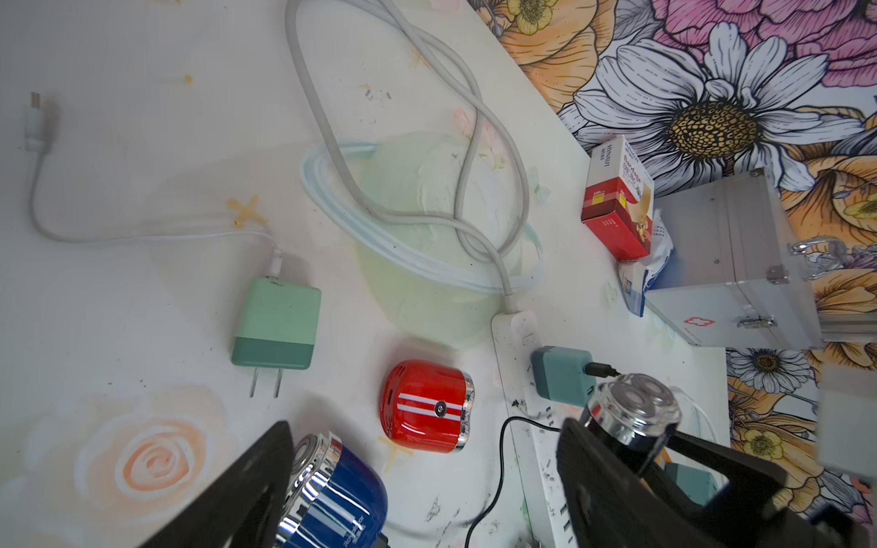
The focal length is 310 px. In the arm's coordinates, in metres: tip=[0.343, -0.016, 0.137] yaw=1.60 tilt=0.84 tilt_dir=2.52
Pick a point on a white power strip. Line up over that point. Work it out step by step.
White power strip: at (517, 331)
Spot straight below the gripper: (317, 376)
Offset right in the picture ≈ 0.174 m
Offset up in the picture ≈ 0.024 m
Picture right, in the arm's axes = (cos(yaw), sin(yaw)) = (cos(1.60), sin(1.60)) = (-0.029, 1.000)
Picture up, in the arm's axes = (-sin(yaw), cos(yaw)) = (-1.000, -0.029)
Move = offset right × picture right + offset up × picture up = 0.174 × (-0.029, 1.000) + 0.024 × (-1.000, -0.029) = (-0.029, 0.173) m
Goal = tip + move = (0.343, -0.016) + (-0.029, 0.173) = (0.314, 0.157) m
Length of the move = √((-0.029)² + 0.173²) = 0.175 m
Lined up before the move (within 0.02 m)? 0.175 ≥ 0.02, so no
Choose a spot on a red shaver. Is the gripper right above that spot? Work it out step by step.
Red shaver: at (427, 408)
Spot straight below the gripper: (317, 376)
Offset right in the picture ≈ 0.067 m
Offset up in the picture ≈ -0.023 m
Picture right, in the arm's axes = (cos(yaw), sin(yaw)) = (cos(1.60), sin(1.60)) = (-0.029, 1.000)
Picture up, in the arm's axes = (-sin(yaw), cos(yaw)) = (-1.000, -0.029)
Move = offset right × picture right + offset up × picture up = 0.067 × (-0.029, 1.000) + (-0.023) × (-1.000, -0.029) = (0.021, 0.068) m
Goal = tip + move = (0.343, -0.016) + (0.021, 0.068) = (0.364, 0.052) m
Length of the move = √(0.021² + 0.068²) = 0.071 m
Lined up (within 0.02 m)? 0.071 ≥ 0.02, so no
